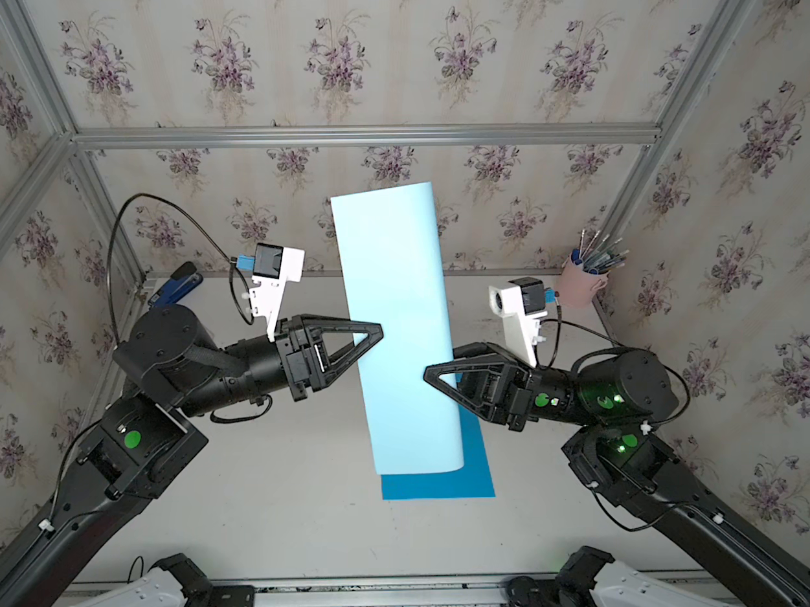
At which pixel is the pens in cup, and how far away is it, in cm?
(596, 255), 113.1 cm
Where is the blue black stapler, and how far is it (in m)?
(181, 283), 1.163 m
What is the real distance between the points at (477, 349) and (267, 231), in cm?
79.2
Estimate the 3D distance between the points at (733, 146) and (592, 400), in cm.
68.6
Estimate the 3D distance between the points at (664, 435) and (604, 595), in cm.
51.2
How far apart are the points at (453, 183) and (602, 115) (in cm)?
32.1
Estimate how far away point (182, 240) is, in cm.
118.3
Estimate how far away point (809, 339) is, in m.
0.70
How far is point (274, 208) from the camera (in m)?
1.12
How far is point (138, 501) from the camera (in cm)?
41.5
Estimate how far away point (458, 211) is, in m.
1.15
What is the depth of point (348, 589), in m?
0.78
